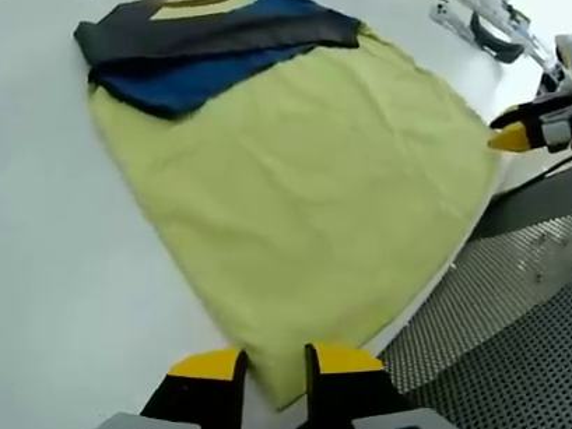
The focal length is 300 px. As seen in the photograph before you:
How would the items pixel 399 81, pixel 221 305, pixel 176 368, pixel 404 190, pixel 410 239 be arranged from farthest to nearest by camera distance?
pixel 399 81 → pixel 404 190 → pixel 410 239 → pixel 221 305 → pixel 176 368

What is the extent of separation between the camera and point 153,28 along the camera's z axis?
241 millimetres

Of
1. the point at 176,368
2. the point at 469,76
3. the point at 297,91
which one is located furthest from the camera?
the point at 469,76

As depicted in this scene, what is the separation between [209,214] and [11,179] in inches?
5.72

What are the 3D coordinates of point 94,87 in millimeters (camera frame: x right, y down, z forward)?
(-147, -100, 181)

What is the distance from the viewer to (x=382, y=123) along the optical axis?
0.231 metres

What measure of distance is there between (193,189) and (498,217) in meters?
0.251

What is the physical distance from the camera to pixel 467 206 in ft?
0.684

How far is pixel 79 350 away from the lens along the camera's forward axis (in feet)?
0.340

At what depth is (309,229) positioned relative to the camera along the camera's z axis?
0.536 ft

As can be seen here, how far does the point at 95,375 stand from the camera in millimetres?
100

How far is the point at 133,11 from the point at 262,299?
0.351 meters

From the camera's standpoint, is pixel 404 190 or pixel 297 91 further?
pixel 297 91

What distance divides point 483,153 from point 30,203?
389mm

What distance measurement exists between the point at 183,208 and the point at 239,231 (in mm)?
33

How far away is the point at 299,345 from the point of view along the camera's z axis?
130 mm

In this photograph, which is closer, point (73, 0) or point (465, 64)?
point (73, 0)

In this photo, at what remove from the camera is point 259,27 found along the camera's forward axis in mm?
269

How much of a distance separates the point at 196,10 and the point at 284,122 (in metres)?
0.226

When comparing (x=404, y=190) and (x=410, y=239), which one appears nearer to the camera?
(x=410, y=239)

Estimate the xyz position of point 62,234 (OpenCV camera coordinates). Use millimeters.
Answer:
(-122, 11, 129)

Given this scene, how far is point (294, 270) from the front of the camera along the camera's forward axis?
14.9 cm

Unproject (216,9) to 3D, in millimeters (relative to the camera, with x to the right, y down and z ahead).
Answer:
(-81, -254, 296)
